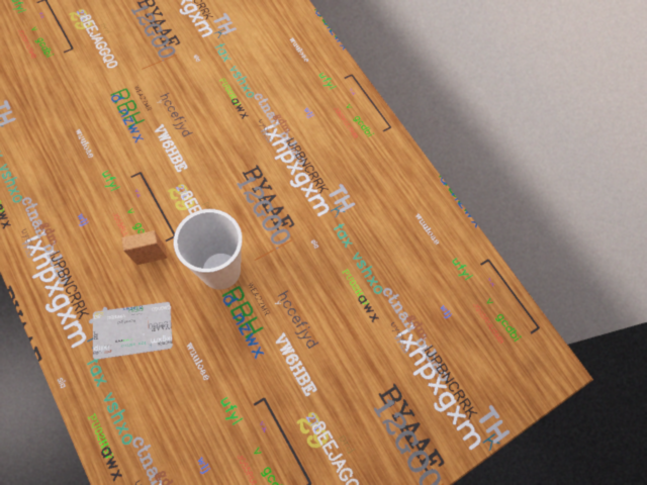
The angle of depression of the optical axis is 69°.
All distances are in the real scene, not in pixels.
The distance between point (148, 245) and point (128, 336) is 11 cm.
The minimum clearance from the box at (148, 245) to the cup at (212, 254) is 4 cm.
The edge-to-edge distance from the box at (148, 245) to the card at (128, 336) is 5 cm.
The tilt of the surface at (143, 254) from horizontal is 90°.
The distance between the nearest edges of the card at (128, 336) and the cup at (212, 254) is 5 cm.
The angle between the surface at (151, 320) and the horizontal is 0°.
